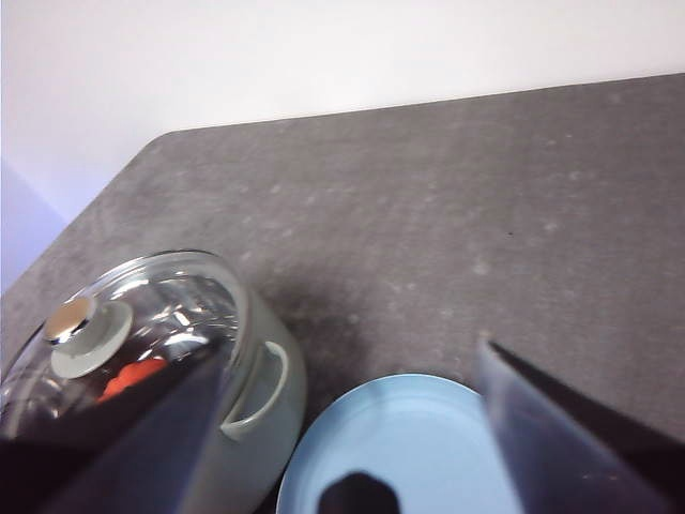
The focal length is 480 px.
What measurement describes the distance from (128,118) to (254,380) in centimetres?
91.3

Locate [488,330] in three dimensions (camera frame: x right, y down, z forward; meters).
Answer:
(0.130, 0.071, 0.456)

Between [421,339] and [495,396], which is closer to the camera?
[495,396]

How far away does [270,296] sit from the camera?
59.0 cm

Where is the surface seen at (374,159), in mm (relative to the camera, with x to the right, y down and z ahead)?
(34, -143, 716)

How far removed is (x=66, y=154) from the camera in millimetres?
1256

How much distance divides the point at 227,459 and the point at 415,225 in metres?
0.35

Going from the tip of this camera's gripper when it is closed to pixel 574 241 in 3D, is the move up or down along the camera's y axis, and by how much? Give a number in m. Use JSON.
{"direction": "up", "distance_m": 0.040}

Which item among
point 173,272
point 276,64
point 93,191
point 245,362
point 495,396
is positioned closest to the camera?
point 495,396

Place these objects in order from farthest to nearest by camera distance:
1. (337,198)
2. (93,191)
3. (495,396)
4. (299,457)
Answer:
1. (93,191)
2. (337,198)
3. (299,457)
4. (495,396)

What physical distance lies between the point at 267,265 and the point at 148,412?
1.807ft

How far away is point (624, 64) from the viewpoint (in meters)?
0.63

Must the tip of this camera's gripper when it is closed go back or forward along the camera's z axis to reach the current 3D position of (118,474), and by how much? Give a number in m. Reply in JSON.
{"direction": "back", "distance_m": 0.054}

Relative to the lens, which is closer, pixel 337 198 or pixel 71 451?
pixel 71 451

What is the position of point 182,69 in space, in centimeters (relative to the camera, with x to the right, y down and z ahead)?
(-31.7, -35.1, 91.2)

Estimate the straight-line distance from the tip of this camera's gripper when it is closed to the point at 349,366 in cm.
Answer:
35.7

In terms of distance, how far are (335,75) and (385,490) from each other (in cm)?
64.3

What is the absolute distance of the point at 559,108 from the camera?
0.65m

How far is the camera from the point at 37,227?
56.34 inches

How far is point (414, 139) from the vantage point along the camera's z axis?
71.4 cm

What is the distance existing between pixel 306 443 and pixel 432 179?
0.37 metres

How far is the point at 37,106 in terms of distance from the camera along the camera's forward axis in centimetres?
114.2

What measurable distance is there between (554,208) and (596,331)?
0.16 metres

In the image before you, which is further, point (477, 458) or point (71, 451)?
point (477, 458)

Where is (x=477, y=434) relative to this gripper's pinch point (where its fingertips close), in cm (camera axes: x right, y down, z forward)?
(10.2, 11.8, 25.5)

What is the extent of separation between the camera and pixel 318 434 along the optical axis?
42.0 cm

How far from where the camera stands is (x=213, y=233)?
2.386 feet
